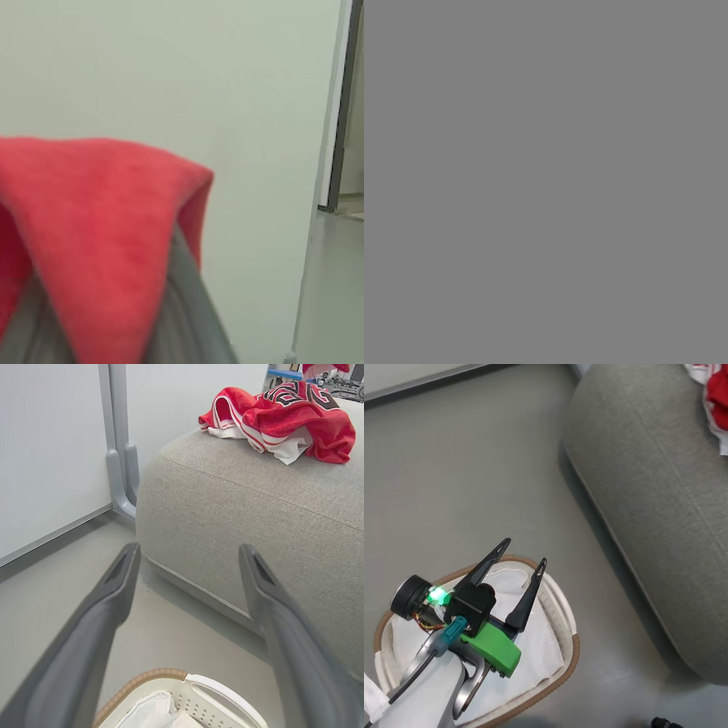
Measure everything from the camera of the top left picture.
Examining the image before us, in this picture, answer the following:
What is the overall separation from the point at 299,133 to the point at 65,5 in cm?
56.7

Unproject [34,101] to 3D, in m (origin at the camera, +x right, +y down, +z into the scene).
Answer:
(-0.176, -0.095, 0.588)

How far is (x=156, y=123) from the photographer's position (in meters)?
0.737

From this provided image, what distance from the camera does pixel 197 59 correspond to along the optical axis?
772mm

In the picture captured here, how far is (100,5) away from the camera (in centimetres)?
62.5

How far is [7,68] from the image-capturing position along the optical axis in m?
0.554

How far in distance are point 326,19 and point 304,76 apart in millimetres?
127

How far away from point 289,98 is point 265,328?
0.445m

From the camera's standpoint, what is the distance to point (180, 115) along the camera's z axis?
0.771 metres

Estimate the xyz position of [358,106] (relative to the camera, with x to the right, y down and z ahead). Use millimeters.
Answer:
(1199, -530, 3674)

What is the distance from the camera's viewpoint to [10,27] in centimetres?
54.4

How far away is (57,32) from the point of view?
1.935 feet

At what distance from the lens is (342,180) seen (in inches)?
150.53

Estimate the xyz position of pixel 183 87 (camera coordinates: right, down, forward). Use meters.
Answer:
(0.003, -0.142, 0.762)

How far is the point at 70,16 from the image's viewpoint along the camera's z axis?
597 mm
